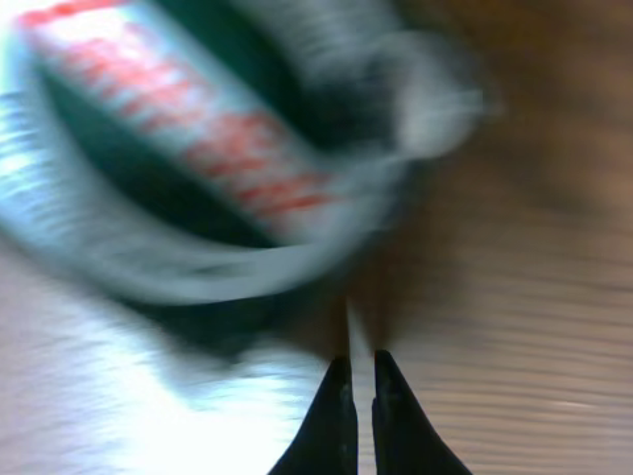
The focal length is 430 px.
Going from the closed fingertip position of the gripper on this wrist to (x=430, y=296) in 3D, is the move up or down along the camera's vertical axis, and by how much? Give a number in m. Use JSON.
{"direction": "up", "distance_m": 0.021}

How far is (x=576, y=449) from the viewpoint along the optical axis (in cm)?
12.1

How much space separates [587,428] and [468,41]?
0.372ft

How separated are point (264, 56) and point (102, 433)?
0.09 meters

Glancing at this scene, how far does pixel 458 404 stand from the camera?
0.11 m

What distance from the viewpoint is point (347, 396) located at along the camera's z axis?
0.248 ft

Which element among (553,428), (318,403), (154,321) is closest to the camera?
(318,403)

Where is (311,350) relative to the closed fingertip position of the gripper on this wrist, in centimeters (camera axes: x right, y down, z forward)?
(-0.9, -0.8, 0.5)

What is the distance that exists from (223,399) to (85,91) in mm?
70

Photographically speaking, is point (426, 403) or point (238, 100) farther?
point (426, 403)

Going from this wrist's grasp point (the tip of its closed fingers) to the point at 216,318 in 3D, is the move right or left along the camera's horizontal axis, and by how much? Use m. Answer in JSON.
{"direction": "left", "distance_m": 0.029}

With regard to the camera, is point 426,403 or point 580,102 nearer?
point 580,102

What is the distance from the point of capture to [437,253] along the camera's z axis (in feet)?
0.31

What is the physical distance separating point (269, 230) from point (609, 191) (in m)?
0.08

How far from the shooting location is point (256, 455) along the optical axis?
0.11 meters

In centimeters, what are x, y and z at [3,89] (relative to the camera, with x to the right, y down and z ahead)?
(-5.3, -2.5, 7.6)

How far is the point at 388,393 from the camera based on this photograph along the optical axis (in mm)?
73

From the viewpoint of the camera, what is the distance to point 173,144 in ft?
0.27

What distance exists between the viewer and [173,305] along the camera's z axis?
0.09 metres

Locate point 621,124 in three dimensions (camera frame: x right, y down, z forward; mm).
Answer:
(69, -25, 90)

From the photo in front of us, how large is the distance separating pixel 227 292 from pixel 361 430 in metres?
0.05

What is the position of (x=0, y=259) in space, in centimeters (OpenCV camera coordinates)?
(-6.0, 0.4, 8.6)

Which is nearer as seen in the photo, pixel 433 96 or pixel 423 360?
pixel 433 96

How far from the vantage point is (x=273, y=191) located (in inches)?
3.41

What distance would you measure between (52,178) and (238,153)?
0.03m

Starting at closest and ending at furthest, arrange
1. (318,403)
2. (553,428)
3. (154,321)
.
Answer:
(318,403) → (154,321) → (553,428)

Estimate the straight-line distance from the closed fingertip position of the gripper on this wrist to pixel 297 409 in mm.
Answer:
17
